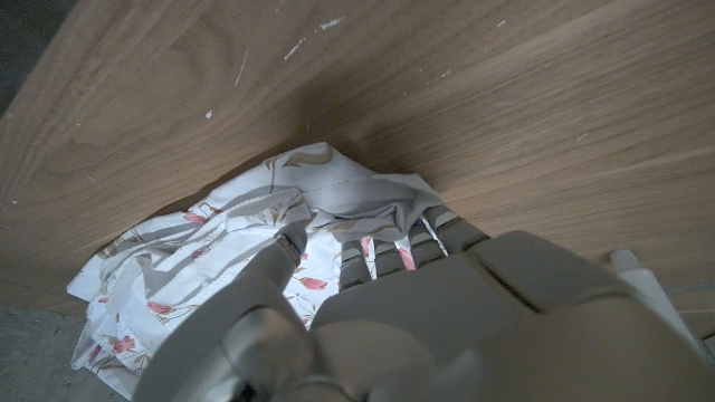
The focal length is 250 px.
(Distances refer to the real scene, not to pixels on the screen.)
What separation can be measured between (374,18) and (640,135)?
0.464ft

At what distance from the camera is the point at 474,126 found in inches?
4.93

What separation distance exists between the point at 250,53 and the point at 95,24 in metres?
0.062

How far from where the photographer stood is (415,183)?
0.138m

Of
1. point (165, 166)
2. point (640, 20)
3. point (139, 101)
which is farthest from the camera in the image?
point (165, 166)

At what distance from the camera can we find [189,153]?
151 millimetres

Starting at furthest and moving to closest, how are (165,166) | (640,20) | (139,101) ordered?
1. (165,166)
2. (139,101)
3. (640,20)

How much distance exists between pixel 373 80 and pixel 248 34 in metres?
0.054

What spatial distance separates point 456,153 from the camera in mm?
138

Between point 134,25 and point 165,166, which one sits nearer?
point 134,25

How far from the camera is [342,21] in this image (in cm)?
9.6

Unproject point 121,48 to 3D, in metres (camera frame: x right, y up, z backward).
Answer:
(-0.100, 0.064, -0.108)

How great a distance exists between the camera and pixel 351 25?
0.317ft

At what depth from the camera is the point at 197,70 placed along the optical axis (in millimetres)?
114

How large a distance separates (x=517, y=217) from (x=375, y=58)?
5.67 inches

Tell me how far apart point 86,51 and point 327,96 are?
107 millimetres

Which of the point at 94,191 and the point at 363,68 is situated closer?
the point at 363,68

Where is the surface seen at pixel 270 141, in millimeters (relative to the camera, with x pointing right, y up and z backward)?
(-45, 34, -138)

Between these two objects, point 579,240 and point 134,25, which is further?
point 579,240

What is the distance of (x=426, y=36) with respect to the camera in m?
0.098

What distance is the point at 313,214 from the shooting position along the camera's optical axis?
0.468ft

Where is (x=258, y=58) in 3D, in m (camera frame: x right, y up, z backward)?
(-0.041, 0.060, -0.108)

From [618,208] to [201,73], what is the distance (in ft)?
0.836
